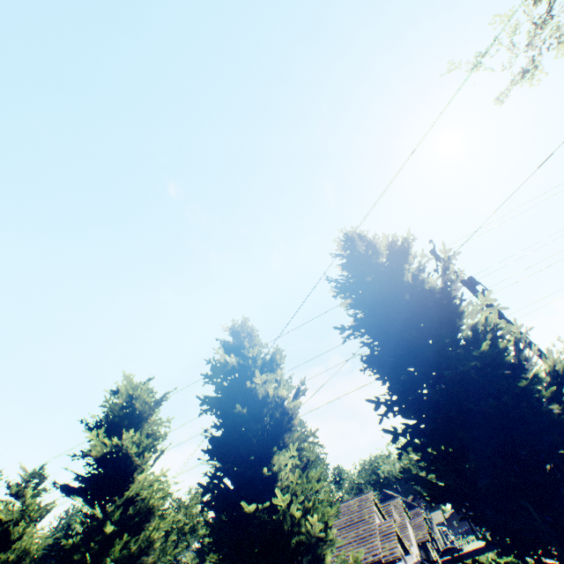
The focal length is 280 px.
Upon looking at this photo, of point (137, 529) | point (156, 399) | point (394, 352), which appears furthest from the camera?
point (156, 399)

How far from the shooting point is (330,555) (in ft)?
19.9

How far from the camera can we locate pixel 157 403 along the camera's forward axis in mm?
12250

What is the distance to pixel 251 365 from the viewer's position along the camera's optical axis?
9453 mm

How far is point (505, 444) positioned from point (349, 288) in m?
5.61

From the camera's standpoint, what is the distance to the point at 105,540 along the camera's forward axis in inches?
313

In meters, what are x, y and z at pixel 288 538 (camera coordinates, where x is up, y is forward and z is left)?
(-5.34, 5.88, -0.14)

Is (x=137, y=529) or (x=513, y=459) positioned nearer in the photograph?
(x=513, y=459)

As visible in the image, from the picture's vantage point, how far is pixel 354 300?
32.0ft

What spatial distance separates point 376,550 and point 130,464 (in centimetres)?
2136

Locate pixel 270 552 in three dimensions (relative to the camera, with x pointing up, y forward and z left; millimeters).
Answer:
(-6145, 6395, 270)

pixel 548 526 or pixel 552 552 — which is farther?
pixel 552 552

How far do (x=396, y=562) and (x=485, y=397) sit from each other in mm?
22056

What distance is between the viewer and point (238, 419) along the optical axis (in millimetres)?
7762

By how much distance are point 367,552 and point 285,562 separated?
22.2 metres

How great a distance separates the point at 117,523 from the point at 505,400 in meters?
10.6

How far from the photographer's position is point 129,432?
10.5 m

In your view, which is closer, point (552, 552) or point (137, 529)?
point (552, 552)

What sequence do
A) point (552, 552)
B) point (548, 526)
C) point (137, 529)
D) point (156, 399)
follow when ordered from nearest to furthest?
point (548, 526) → point (552, 552) → point (137, 529) → point (156, 399)

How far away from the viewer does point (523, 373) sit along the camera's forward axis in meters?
6.44

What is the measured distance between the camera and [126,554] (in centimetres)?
807

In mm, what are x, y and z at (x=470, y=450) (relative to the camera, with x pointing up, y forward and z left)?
(-3605, 6023, -4019)

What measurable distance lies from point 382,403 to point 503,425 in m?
2.48
